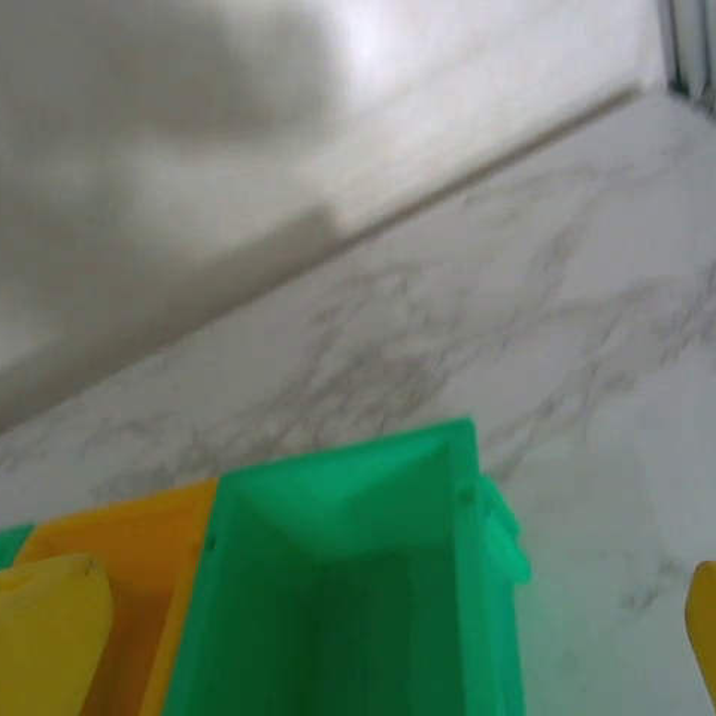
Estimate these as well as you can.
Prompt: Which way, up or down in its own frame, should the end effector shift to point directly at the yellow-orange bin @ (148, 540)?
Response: Down.

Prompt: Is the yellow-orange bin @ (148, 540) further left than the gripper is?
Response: Yes.

